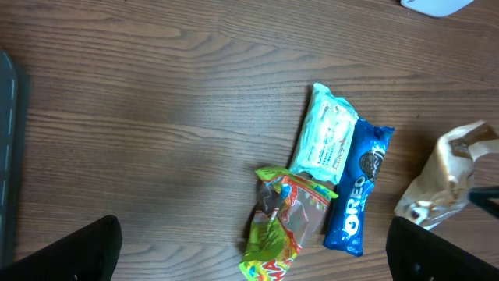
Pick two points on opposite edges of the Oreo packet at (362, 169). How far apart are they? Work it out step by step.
Real span ≈ 17.9 cm
Opposite edges: (342, 249), (374, 126)
Span in the image = √((374 - 342)² + (249 - 126)²) = 127 px
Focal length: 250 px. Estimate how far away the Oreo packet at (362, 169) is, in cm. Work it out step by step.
Depth = focal length · real span / span in the image = 250 · 17.9 / 127 = 35.2 cm
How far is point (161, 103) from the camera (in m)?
0.33
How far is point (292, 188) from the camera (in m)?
0.30
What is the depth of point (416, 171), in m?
0.41
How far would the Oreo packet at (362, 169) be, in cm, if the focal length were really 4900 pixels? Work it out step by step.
Depth = focal length · real span / span in the image = 4900 · 17.9 / 127 = 690.6 cm
